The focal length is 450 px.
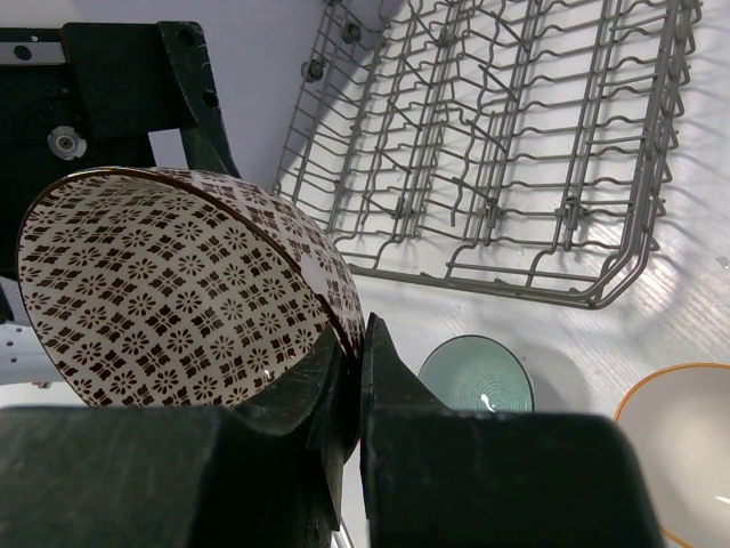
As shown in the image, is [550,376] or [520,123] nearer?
[550,376]

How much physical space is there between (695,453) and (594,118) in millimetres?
291

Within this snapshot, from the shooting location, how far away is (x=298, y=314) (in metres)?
0.163

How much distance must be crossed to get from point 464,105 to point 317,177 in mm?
256

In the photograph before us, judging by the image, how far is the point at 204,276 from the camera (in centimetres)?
16.4

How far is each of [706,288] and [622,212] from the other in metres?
0.088

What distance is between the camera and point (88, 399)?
0.159 m

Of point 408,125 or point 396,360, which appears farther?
point 408,125

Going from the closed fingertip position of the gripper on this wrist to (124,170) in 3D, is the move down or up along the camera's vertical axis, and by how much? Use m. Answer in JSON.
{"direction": "up", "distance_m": 0.045}

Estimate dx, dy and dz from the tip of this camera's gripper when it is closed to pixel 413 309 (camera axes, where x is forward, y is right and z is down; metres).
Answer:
(0.361, 0.050, 0.025)

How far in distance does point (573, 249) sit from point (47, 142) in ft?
1.279

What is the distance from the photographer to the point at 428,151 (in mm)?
551

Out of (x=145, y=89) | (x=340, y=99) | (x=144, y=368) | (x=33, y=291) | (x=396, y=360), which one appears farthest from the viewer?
(x=340, y=99)

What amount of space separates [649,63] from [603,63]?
42 mm

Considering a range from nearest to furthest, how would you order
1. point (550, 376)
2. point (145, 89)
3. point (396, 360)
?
point (396, 360) < point (145, 89) < point (550, 376)

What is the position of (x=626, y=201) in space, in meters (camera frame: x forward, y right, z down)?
(0.368, 0.209, -0.058)

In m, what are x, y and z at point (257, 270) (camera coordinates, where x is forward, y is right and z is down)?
(0.162, -0.042, 0.000)

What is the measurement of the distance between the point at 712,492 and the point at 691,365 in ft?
0.306

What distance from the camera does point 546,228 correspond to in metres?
0.426

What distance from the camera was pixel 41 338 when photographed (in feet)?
0.495

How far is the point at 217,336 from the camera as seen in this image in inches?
6.72

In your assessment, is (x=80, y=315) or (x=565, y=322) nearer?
(x=80, y=315)

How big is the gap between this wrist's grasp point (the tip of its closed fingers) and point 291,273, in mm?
32

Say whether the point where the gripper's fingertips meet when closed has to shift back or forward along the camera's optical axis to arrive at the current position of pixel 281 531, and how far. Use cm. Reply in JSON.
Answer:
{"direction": "back", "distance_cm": 9.4}

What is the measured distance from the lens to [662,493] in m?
0.309

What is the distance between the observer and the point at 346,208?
0.629 m

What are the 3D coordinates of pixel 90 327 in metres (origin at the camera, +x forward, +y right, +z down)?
(0.159, -0.101, 0.020)
